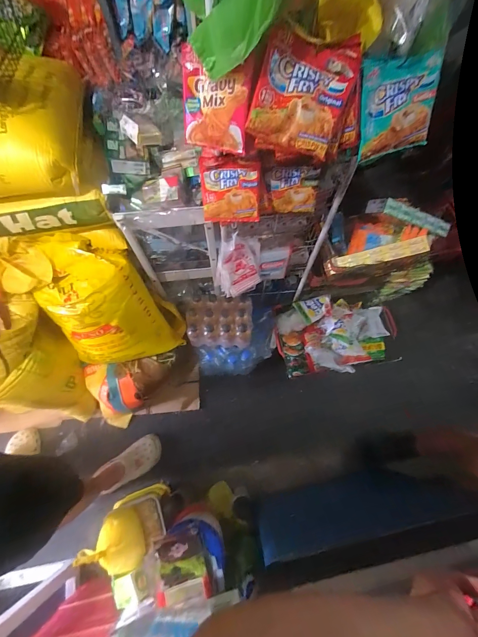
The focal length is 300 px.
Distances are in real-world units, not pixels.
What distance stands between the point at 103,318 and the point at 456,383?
5.041 ft

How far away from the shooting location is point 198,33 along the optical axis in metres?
0.395

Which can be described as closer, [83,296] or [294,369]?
[83,296]

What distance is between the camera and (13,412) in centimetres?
130.7

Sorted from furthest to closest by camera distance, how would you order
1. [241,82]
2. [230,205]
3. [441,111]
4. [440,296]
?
[440,296], [441,111], [230,205], [241,82]

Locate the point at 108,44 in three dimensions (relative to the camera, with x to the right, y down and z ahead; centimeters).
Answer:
(-35.2, -74.2, 80.6)

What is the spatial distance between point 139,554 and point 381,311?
123.7 cm

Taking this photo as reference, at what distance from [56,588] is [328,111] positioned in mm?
1523

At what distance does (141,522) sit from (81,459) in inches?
22.37

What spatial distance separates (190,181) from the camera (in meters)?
0.797

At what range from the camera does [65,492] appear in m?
0.705

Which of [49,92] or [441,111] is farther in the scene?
[441,111]

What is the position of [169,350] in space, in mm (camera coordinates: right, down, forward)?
(-270, 125, 1161)

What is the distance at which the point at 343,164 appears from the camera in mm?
678

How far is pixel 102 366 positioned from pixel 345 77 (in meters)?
1.128

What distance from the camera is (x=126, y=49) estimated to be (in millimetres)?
814

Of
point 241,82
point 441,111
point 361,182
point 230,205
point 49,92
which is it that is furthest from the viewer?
point 361,182

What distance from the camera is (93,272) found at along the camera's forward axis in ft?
2.762

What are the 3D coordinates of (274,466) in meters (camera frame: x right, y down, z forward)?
(0.153, 0.648, 1.303)

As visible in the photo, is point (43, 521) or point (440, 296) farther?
point (440, 296)

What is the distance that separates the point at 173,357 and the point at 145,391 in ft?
0.538

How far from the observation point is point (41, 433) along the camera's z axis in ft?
4.249

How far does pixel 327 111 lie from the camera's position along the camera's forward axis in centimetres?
45.2
